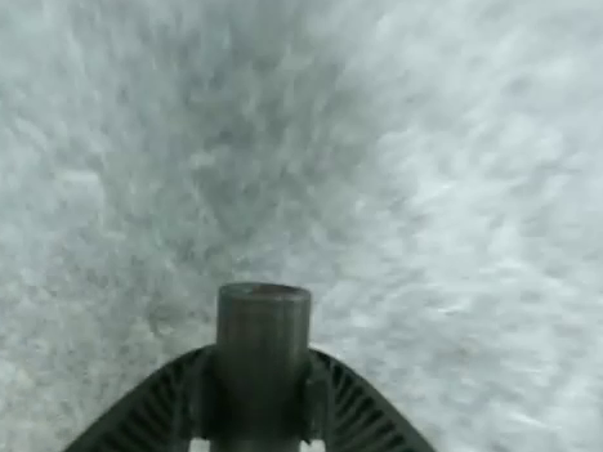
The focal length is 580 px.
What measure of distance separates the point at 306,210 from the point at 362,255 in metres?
0.023

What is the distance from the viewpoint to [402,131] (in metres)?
0.191

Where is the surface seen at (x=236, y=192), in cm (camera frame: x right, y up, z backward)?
(-2.1, 1.1, -18.4)

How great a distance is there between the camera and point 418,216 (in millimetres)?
189

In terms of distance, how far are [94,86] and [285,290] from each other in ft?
0.337

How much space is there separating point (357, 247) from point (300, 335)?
7.1cm

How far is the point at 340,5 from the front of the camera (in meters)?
0.192

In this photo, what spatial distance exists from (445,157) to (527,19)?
0.054 metres

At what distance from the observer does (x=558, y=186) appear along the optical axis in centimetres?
19.5

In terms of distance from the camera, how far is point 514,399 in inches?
7.30

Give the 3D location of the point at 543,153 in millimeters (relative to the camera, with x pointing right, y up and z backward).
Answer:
(79, 24, -195)

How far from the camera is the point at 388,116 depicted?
0.191 meters

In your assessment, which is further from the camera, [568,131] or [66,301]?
[568,131]

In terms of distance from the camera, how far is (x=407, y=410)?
0.182 meters

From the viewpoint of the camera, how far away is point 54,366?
17.4 cm

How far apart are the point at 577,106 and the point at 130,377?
16.9cm

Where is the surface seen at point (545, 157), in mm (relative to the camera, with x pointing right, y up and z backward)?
(80, 22, -195)

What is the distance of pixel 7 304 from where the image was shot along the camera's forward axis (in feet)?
0.571

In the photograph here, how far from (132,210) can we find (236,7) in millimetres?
73
